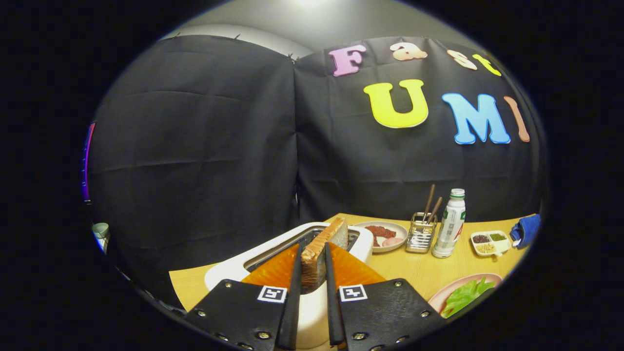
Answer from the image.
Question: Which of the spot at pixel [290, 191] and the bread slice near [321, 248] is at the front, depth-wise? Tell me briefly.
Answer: The bread slice near [321, 248] is closer.

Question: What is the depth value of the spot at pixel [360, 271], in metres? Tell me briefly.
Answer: Around 0.087 m.

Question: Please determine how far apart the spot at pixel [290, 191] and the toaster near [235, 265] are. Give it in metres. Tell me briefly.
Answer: Roughly 0.700 m.

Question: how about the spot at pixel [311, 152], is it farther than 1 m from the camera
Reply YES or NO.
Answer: NO

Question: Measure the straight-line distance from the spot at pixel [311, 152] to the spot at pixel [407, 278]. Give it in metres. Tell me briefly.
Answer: 0.754 m or so.

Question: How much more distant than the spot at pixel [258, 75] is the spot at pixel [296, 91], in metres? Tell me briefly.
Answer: Depth difference is 0.218 m.

